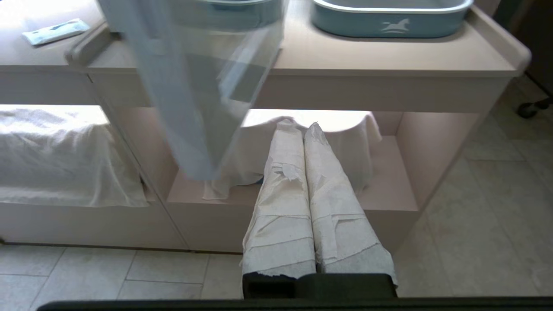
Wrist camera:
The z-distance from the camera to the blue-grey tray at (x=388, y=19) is 0.579 meters.
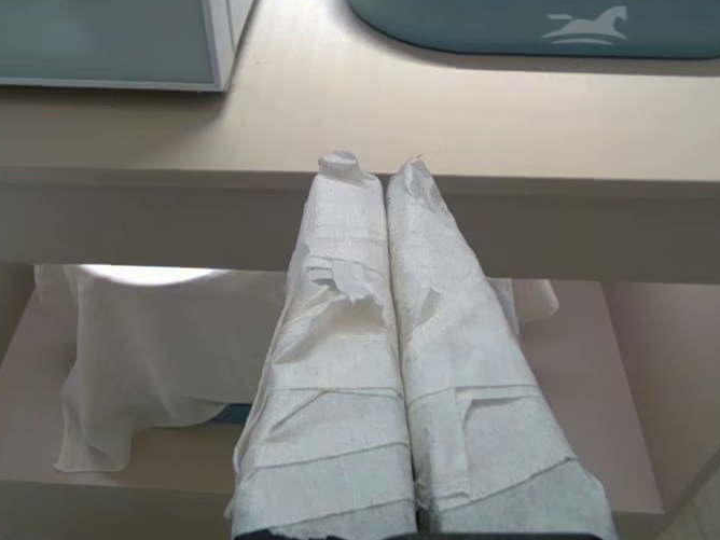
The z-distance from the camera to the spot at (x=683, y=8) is 0.474 meters.
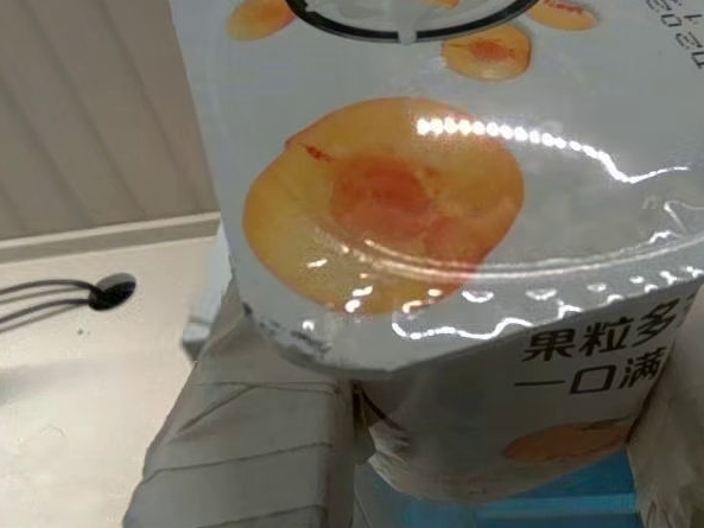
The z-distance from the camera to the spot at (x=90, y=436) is 0.785 meters.
